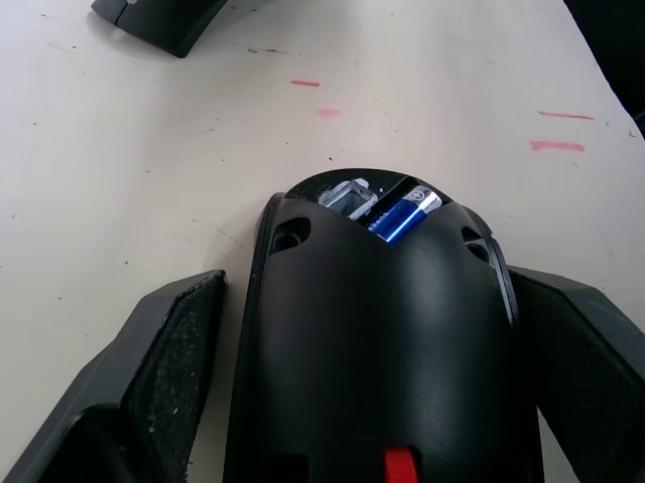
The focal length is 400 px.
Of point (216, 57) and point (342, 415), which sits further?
point (216, 57)

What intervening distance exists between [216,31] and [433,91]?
0.326 feet

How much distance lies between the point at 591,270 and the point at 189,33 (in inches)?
6.72

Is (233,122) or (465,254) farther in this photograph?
(233,122)

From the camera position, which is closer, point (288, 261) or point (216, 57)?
point (288, 261)

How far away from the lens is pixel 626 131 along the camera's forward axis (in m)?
0.157

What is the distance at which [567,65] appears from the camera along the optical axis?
180mm

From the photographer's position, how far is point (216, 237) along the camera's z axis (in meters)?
0.113

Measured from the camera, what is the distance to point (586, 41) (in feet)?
0.629

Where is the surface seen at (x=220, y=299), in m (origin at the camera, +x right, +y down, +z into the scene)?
(-0.026, 0.014, 0.098)

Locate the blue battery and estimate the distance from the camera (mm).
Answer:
[404, 212], 97 mm

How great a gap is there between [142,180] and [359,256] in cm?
7.7

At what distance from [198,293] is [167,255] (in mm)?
31

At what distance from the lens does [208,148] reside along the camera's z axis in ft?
0.436

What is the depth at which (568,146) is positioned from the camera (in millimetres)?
151

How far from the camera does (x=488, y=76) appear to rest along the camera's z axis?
0.170m

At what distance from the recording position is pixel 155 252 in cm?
10.9

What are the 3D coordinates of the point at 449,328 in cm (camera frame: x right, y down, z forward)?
(2.5, 1.7, 7.8)
